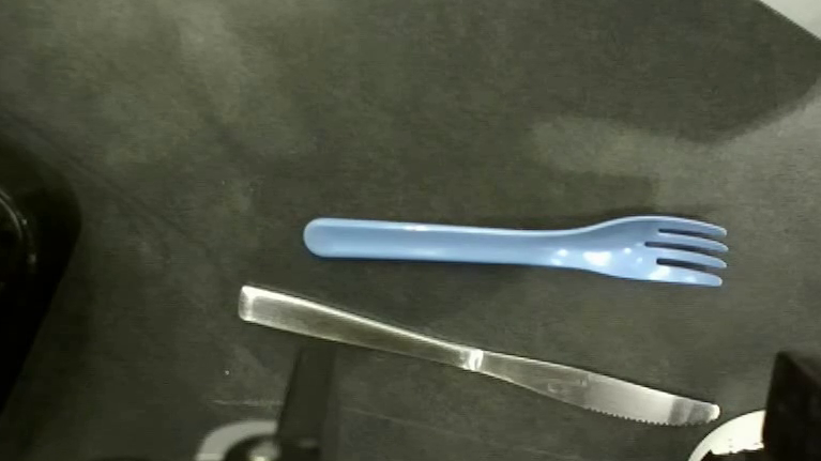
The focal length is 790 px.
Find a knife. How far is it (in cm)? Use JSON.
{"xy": [475, 359], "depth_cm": 35.3}
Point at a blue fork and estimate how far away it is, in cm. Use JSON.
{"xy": [475, 244], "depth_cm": 32.6}
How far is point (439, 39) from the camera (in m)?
0.304
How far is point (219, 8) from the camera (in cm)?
32.1
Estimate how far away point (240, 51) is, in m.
0.326
